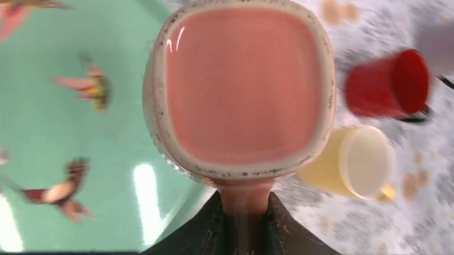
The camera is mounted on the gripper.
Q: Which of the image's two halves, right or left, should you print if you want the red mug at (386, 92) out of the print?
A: left
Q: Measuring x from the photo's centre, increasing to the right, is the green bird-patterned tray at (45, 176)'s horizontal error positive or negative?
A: negative
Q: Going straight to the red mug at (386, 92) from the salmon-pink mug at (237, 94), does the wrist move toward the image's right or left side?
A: right
